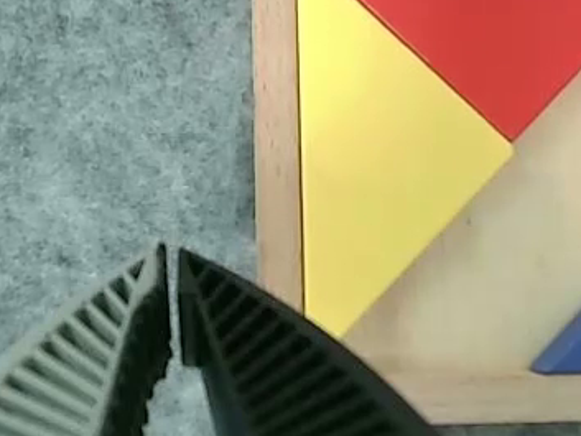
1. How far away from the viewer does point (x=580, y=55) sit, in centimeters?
Roughly 17.5 cm
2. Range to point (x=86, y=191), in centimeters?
Roughly 17.5 cm
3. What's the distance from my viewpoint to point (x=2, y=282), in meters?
Roughly 0.173 m
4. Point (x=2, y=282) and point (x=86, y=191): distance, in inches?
Roughly 1.1 in
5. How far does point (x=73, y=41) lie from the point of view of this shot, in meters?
Roughly 0.176 m
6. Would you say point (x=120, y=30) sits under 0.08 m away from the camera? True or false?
False
